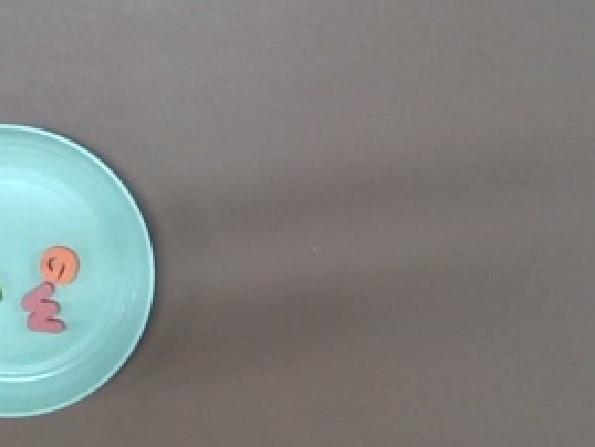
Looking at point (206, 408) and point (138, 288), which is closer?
point (138, 288)

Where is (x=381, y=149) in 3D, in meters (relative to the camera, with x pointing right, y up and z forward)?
(0.054, 0.050, 0.587)

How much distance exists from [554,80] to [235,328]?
0.269 metres

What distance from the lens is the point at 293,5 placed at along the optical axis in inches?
22.18

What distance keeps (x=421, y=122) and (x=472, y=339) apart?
0.505 feet

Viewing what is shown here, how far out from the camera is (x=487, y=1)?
1.900 ft

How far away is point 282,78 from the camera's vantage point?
57.1 centimetres

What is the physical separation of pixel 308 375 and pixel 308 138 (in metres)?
0.164

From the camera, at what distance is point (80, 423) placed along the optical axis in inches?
23.37

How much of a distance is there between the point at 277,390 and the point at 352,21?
25.7 cm

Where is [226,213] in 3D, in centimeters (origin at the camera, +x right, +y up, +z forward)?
(-4.9, 0.7, 58.2)

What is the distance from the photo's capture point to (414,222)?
59.8 centimetres

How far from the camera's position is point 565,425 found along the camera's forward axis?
0.635 m

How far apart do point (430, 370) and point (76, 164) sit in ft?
0.923

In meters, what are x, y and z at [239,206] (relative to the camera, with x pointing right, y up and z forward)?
(-0.040, 0.011, 0.582)

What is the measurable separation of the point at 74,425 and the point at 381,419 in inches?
8.49

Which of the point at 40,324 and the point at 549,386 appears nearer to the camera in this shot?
the point at 40,324

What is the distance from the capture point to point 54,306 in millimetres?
569

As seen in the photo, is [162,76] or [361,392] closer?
[162,76]

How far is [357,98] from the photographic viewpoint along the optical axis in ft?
1.900

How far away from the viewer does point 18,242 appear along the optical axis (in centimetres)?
56.3
